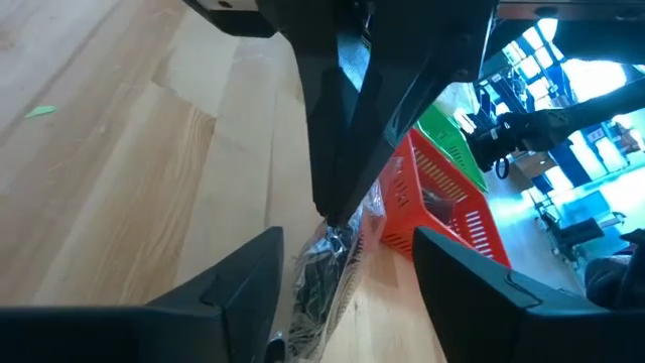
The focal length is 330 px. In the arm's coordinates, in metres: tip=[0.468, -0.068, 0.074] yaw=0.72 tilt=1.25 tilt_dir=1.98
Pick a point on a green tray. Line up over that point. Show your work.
Green tray: at (437, 126)
Going straight down, the gripper lands at: (344, 247)
Offset right in the image ~ 0.227 m
Offset up in the image ~ 0.313 m
Image right, in the arm's axes = (cos(yaw), sin(yaw)) = (cos(0.72), sin(0.72)) = (0.752, 0.659)
Image up, in the arm's axes = (-sin(yaw), cos(yaw)) = (-0.659, 0.752)
Move = offset right * image right + offset up * image up = 0.227 * (0.752, 0.659) + 0.313 * (-0.659, 0.752) = (-0.036, 0.385) m
New position = tip + move = (0.468, -0.068) + (-0.036, 0.385) = (0.432, 0.317) m
Length of the move = sqrt((-0.036)**2 + 0.385**2) = 0.387 m
Lined up before the move (within 0.02 m)? 0.387 >= 0.02, so no
